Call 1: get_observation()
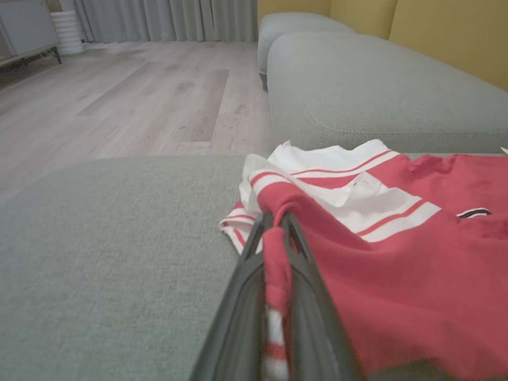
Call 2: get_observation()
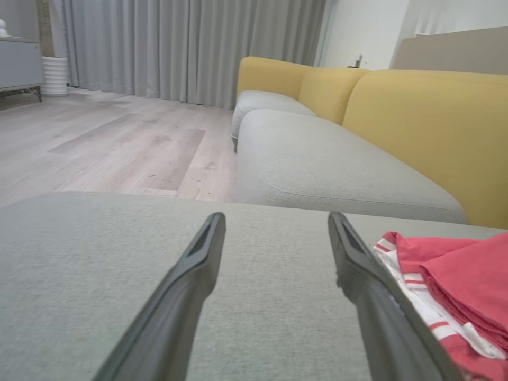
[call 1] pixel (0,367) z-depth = 13.0 cm
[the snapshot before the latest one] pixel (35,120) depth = 135.0 cm
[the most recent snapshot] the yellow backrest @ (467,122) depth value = 69.4 cm
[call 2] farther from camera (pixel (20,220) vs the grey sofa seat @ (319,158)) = the grey sofa seat @ (319,158)
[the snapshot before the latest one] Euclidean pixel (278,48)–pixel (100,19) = 301.1 cm
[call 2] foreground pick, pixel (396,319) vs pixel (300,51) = pixel (396,319)
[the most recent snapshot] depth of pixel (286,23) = 322.5 cm
